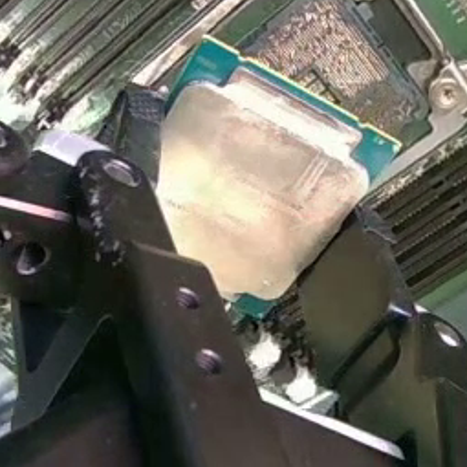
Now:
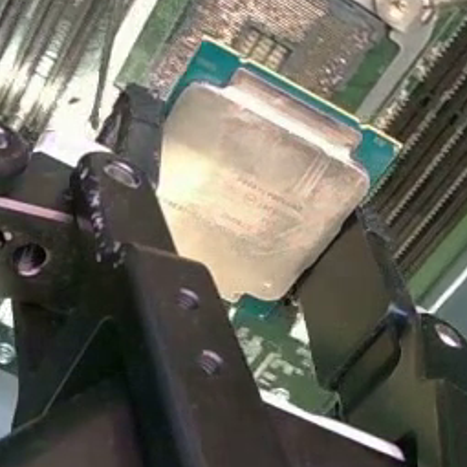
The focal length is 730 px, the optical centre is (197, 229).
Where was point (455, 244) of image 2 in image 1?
hidden
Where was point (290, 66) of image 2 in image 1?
hidden
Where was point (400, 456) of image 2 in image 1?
on the gripper
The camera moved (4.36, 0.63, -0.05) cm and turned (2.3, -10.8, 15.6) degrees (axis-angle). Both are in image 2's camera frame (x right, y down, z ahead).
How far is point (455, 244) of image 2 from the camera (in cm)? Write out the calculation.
Match in image 1: hidden, so can't triangulate
Depth ~ 23.3 cm
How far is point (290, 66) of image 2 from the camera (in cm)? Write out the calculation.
Match in image 1: hidden, so can't triangulate
Depth ~ 20.6 cm
